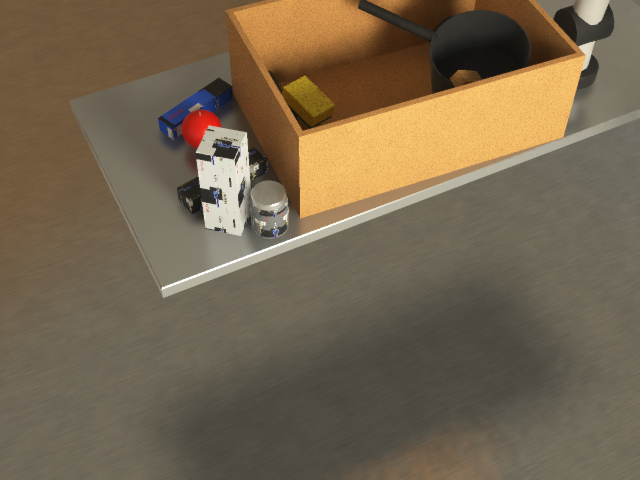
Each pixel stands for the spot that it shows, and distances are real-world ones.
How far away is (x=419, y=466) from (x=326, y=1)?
1.092 metres

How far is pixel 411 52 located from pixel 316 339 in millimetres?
785

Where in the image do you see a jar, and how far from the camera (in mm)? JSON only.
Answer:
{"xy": [269, 209], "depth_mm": 1787}

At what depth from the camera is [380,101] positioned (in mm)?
2105

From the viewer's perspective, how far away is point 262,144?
2.005 m

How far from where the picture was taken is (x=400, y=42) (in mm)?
2201

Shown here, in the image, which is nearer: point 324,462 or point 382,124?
point 382,124

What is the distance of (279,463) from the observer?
2.288 meters

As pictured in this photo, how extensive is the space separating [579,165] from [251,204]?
145.7 cm

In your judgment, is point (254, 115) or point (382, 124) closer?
point (382, 124)

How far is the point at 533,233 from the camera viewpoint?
2752mm

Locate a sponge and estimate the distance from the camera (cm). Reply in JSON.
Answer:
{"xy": [308, 102], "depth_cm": 197.6}

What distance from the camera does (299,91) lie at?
1988mm

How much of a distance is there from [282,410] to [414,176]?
75.9 cm

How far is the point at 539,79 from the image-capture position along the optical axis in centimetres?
187.0

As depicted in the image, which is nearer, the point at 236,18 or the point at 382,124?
the point at 382,124

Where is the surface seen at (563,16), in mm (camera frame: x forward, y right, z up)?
(2043, 516, 474)

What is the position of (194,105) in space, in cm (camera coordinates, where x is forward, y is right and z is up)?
(204.4, -26.6, 28.5)

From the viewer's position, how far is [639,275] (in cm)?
265.7
